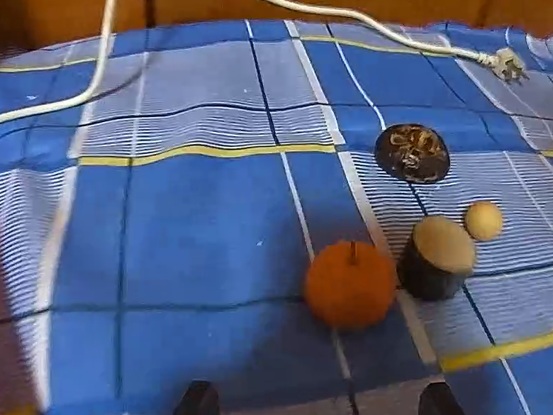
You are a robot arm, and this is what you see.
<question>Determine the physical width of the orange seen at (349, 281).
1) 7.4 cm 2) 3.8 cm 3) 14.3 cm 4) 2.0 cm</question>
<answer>2</answer>
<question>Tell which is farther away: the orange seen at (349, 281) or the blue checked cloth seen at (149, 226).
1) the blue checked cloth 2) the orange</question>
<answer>1</answer>
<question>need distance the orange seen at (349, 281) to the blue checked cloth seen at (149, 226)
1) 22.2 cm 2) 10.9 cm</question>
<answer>2</answer>
